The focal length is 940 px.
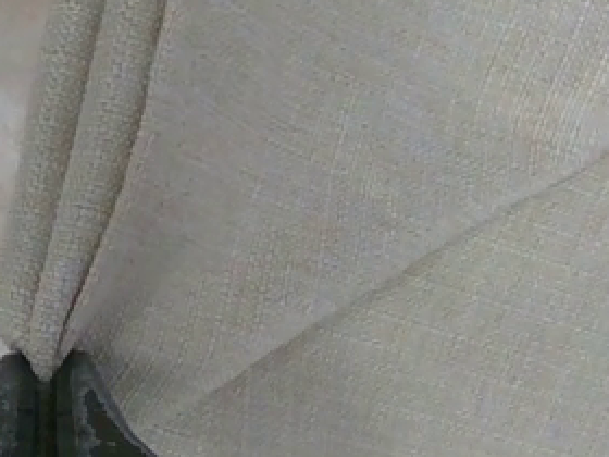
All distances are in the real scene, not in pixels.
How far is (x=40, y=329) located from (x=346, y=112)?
7.4 centimetres

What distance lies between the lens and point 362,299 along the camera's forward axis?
0.644 ft

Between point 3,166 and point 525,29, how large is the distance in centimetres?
10.3

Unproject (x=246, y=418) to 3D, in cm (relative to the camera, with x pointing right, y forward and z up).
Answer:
(-1.2, 19.6, -3.9)

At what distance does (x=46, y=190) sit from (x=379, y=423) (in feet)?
0.27

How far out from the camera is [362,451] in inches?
7.96

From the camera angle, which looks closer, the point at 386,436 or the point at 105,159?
the point at 105,159

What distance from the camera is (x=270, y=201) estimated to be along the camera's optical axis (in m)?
0.19

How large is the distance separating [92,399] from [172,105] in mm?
80

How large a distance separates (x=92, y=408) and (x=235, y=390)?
8.4cm

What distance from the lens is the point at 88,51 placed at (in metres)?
0.18

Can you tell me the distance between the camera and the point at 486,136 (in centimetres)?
19.5

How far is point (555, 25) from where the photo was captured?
0.19 metres

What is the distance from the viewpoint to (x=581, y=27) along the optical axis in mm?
195

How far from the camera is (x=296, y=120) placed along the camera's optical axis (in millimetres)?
188

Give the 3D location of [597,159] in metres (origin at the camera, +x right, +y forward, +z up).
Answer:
(0.055, 0.201, 0.013)

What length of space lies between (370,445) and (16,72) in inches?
4.13

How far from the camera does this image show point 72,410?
0.11 m

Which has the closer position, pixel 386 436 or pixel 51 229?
pixel 51 229

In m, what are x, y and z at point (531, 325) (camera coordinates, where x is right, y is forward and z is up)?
(0.044, 0.204, -0.019)
